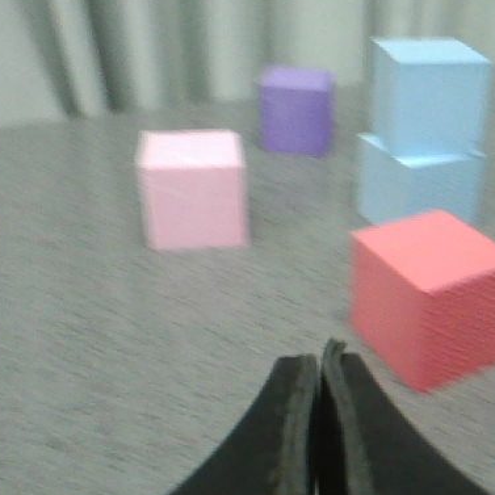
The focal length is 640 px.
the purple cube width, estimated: 63 mm
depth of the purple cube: 555 mm
